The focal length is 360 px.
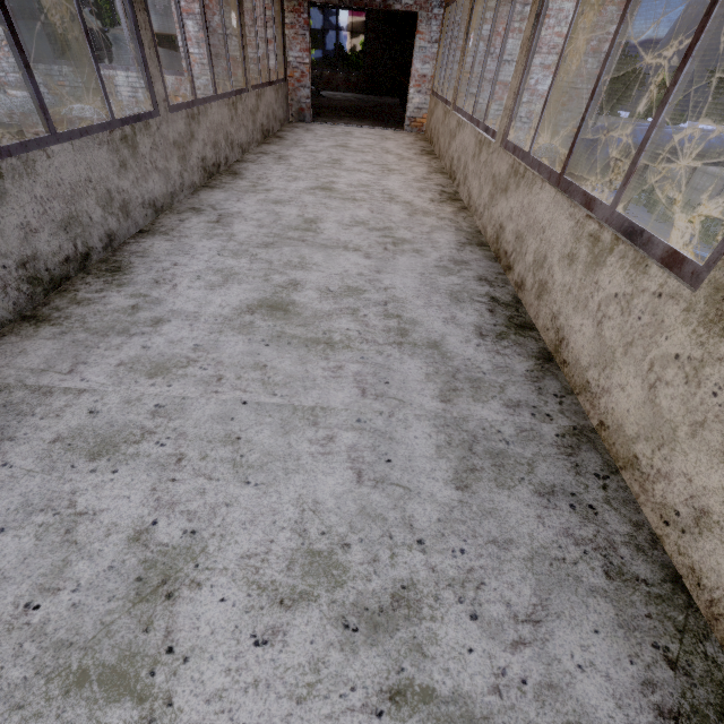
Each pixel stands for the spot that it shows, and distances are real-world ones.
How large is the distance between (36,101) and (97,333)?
1561 mm

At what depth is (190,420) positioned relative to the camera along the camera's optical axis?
1.76m

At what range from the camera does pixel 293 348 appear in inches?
88.1

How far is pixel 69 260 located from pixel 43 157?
661 mm

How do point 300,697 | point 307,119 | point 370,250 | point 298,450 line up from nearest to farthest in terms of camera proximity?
point 300,697 < point 298,450 < point 370,250 < point 307,119

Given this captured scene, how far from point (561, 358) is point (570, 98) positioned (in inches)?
383

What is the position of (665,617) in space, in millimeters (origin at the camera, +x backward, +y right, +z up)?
(-1260, 1057, -888)

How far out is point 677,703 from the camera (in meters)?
1.09

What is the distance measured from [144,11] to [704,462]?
514cm

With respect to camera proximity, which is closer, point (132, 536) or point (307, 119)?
point (132, 536)

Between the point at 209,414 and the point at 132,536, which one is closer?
the point at 132,536

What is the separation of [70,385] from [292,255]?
6.44 feet

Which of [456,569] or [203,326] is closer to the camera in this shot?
[456,569]

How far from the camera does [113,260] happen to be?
2939 millimetres

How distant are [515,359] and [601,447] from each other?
0.71m

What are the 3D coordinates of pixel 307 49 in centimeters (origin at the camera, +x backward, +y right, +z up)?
(-828, -126, 716)

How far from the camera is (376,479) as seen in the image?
1591mm

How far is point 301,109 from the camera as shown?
9016 millimetres

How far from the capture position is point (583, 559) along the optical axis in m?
1.39

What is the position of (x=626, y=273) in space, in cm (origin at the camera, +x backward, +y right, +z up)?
(-177, 129, 44)

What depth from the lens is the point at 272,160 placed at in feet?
19.4

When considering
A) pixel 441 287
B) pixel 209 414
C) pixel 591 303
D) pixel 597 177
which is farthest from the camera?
pixel 597 177

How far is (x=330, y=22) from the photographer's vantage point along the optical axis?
78.4 metres
